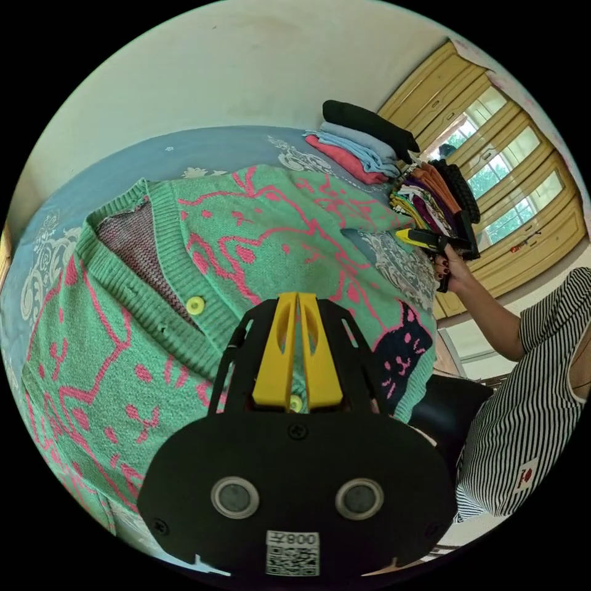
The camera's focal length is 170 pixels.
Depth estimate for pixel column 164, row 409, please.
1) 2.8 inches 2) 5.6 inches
2

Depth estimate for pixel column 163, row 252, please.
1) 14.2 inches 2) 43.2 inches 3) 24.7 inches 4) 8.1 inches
4

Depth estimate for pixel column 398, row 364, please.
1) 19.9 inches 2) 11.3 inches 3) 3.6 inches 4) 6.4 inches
2

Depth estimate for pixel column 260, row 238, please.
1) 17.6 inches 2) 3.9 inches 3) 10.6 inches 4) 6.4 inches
3

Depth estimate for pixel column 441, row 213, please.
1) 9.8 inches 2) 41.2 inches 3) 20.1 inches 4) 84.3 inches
3

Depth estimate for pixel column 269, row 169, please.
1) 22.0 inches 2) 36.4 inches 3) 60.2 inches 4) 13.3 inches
4

